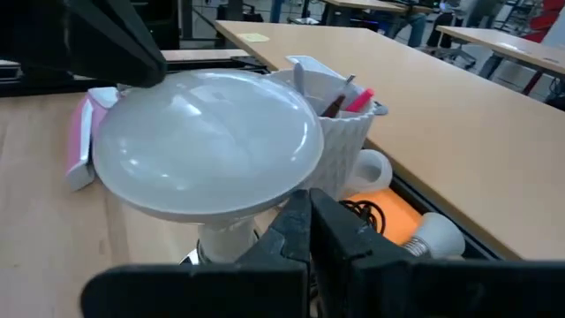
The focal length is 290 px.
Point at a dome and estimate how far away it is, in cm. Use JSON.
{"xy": [208, 140], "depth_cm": 10.8}
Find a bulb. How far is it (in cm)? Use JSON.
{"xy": [436, 242], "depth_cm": 27.2}
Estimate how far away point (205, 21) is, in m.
3.266
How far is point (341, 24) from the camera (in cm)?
273.3
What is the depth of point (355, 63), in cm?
83.5
